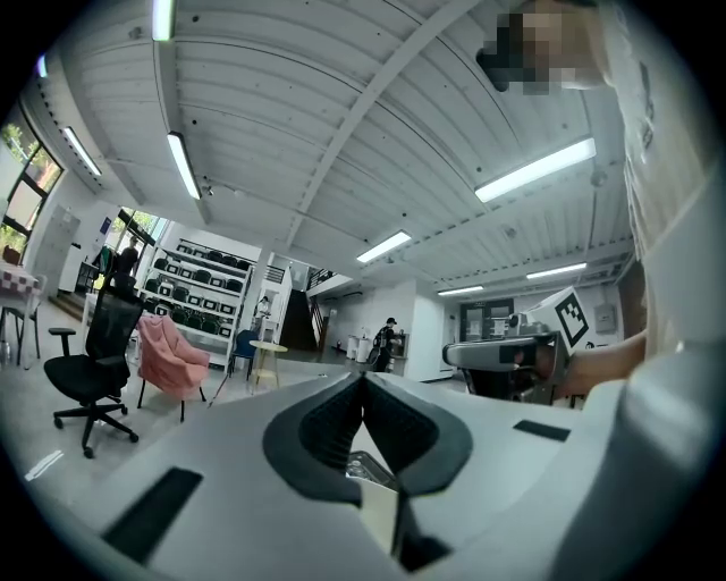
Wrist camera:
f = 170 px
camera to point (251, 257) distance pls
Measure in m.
5.63 metres.
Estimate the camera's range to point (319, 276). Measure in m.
5.83 metres.
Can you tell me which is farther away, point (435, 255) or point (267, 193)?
Point (435, 255).
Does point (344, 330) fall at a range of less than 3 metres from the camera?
No.
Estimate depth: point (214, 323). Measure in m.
2.50 metres.
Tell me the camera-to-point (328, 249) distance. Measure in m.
3.76 metres.
